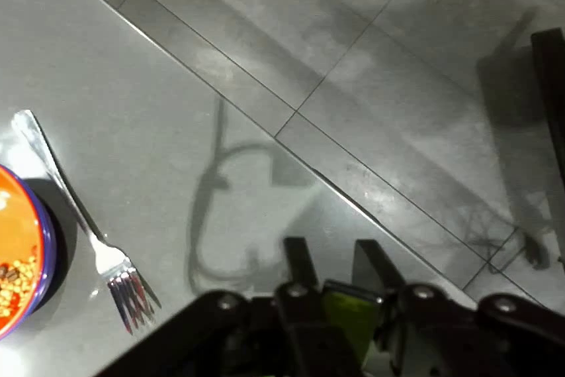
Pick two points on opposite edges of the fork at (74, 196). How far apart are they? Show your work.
Physical size ≈ 19.6 cm
Edges: (26, 110), (145, 322)
Size in the image = √((145 − 26)² + (322 − 110)²) = 243 px
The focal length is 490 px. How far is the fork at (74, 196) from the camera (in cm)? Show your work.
Distance = focal length × physical size / size in the image = 490 × 19.6 / 243 = 39.5 cm
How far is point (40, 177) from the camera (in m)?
0.389
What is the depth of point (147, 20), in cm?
134.9
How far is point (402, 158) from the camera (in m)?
1.219
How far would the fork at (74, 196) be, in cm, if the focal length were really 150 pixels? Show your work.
Distance = focal length × physical size / size in the image = 150 × 19.6 / 243 = 12.1 cm
